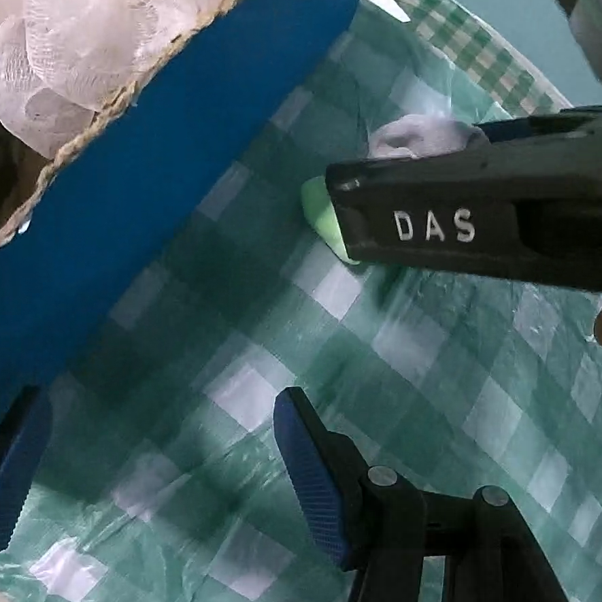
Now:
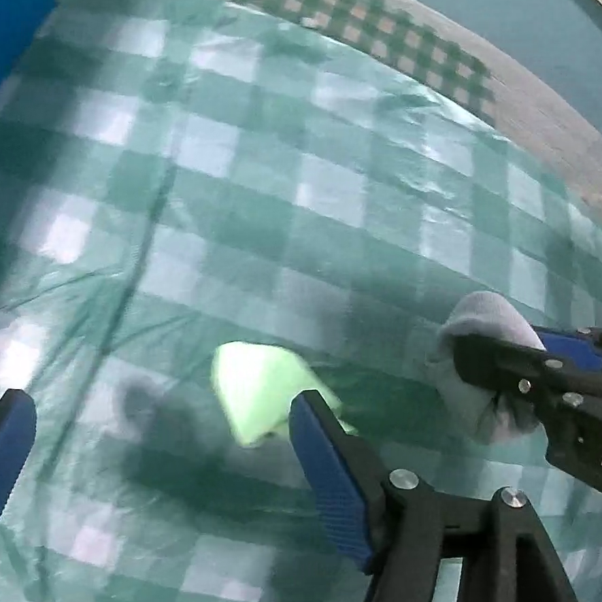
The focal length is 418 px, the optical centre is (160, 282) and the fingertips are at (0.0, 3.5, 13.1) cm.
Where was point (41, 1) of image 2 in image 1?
[342, 22]
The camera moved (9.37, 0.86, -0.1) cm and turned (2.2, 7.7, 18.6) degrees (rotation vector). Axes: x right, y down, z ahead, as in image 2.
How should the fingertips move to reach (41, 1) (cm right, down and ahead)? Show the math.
In image 1: (342, 22)
Lens distortion: too large to triangulate
Depth by eye ≈ 19.4 cm
Right of the camera ≈ -6.9 cm
Down from the camera ≈ -16.3 cm
From the fingertips = (right, down, depth) - fingertips = (-6.9, -16.3, 19.4) - (0.0, 3.5, 13.1) = (-6.9, -19.8, 6.3) cm
Would the fingertips close on that exact spot? no
